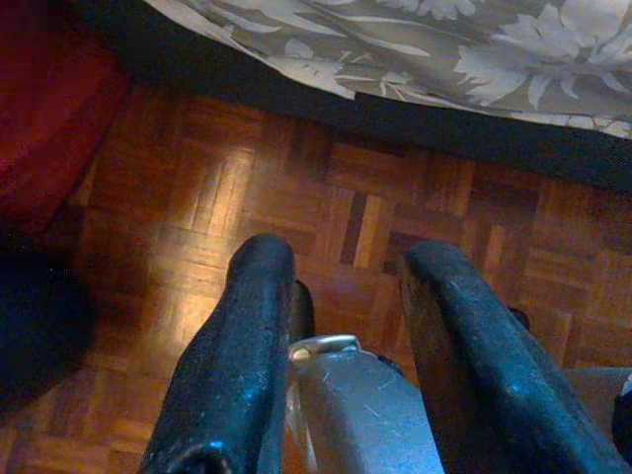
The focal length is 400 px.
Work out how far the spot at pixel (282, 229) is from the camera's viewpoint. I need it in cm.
65.1
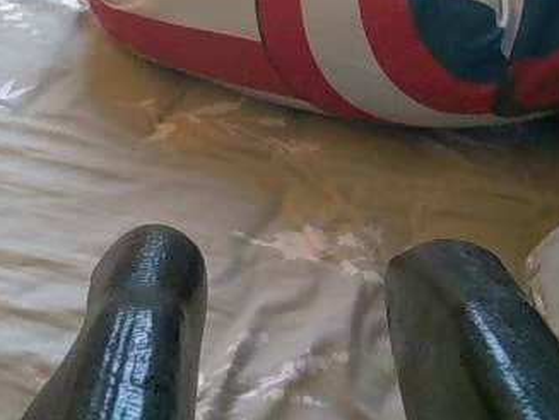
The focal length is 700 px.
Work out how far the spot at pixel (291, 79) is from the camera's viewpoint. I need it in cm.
72.7
